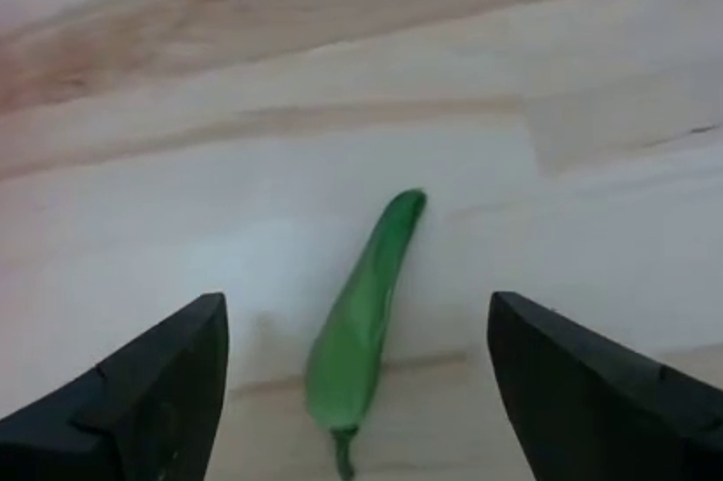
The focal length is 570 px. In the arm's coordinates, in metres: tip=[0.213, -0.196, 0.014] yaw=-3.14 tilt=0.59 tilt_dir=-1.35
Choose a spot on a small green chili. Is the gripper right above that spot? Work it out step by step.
Small green chili: at (378, 262)
Where the gripper would land: (363, 322)
Error right in the picture ≈ 0.003 m
Error up in the picture ≈ 0.013 m
Picture right, in the arm's axes = (cos(yaw), sin(yaw)) = (cos(-3.14), sin(-3.14)) = (-1.000, -0.002)
Picture up, in the arm's axes = (-sin(yaw), cos(yaw)) = (0.002, -1.000)
Move = error right * picture right + error up * picture up = 0.003 * (-1.000, -0.002) + 0.013 * (0.002, -1.000) = (-0.003, -0.013) m
New position = tip + move = (0.213, -0.196) + (-0.003, -0.013) = (0.210, -0.209) m
Distance to move = sqrt((-0.003)^2 + (-0.013)^2) = 0.013 m
Lined up (within 0.02 m)? 0.013 < 0.02, so yes
